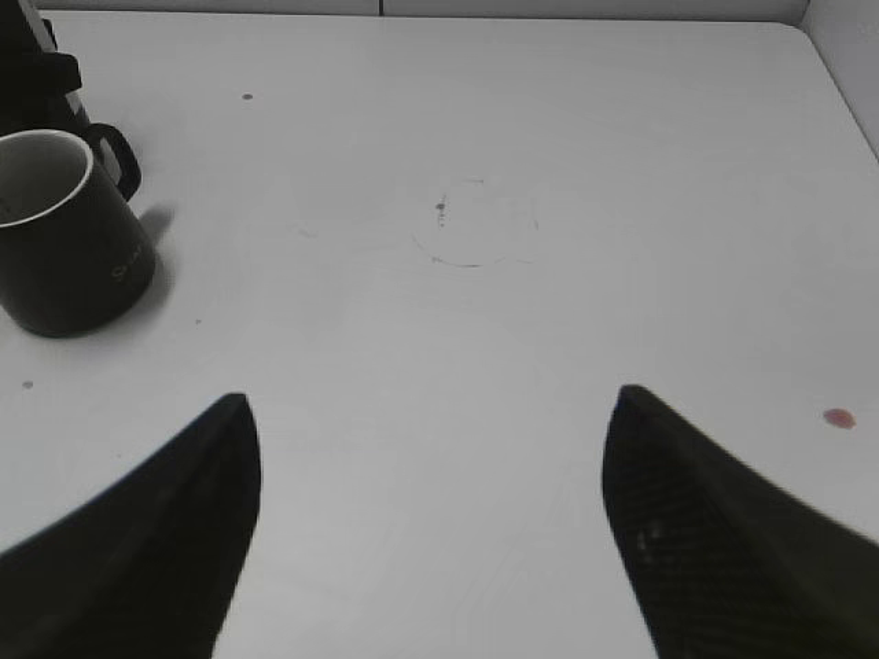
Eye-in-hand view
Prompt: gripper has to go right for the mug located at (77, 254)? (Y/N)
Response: N

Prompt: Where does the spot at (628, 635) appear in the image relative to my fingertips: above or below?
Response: In the image, the spot at (628, 635) is below the fingertips.

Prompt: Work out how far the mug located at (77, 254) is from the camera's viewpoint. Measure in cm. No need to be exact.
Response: The depth is 36 cm.

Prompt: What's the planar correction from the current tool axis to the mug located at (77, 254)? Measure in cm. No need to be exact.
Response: It's 19 cm left and 5 cm down in the gripper's frame.

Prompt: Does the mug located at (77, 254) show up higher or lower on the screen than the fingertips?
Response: In the picture, the mug located at (77, 254) appears higher than the fingertips.

